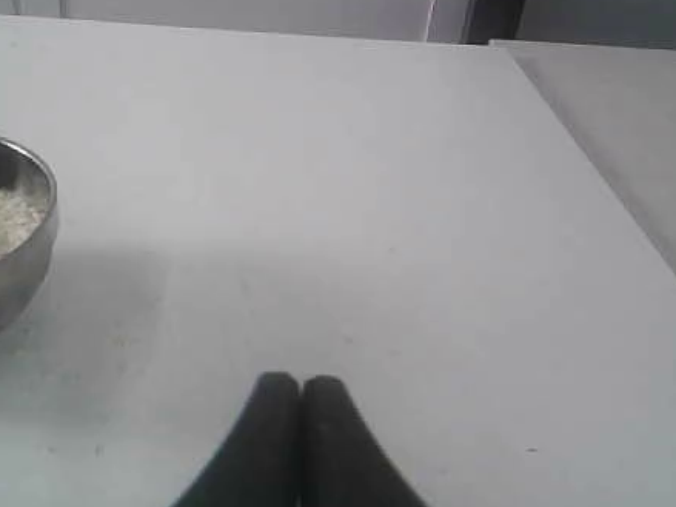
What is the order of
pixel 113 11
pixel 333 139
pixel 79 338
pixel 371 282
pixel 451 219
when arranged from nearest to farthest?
pixel 79 338, pixel 371 282, pixel 451 219, pixel 333 139, pixel 113 11

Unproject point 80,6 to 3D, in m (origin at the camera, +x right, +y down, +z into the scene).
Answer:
(-0.344, -0.329, 0.994)

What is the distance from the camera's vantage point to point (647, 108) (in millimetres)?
635

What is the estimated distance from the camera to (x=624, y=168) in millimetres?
548

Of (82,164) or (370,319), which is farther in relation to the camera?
(82,164)

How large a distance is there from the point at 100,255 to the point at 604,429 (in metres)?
0.263

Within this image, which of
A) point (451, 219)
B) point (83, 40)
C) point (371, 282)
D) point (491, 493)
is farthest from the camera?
point (83, 40)

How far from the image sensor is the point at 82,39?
2.029ft

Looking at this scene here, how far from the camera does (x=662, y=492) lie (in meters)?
0.325

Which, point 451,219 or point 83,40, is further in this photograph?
point 83,40

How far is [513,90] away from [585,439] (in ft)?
1.174

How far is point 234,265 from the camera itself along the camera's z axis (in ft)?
1.341

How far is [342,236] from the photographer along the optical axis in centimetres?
44.0

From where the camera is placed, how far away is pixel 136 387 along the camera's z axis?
13.21 inches

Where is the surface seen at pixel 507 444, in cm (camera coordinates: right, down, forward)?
(7.2, 8.2, 33.5)

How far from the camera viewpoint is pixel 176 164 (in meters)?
0.484

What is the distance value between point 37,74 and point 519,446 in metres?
0.438

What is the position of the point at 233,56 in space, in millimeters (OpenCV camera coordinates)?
(-87, -164, 624)

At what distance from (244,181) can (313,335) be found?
142 mm

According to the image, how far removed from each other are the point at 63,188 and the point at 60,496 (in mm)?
214

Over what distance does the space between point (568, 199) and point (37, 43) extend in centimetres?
42.9

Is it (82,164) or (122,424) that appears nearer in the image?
(122,424)

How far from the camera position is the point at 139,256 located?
0.407 metres
